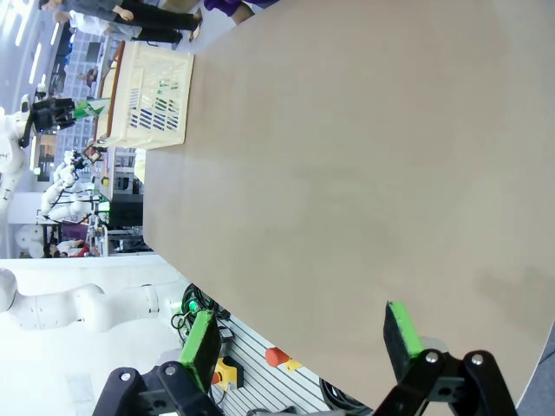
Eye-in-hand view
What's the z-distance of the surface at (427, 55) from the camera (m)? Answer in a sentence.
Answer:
The surface at (427, 55) lies at roughly 0.250 m from the camera.
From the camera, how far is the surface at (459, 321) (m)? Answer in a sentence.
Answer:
From the lens, the surface at (459, 321) is about 0.232 m away.
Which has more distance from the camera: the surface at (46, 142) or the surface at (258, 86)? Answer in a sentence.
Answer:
Measured from the camera, the farther of the surface at (258, 86) and the surface at (46, 142) is the surface at (46, 142).
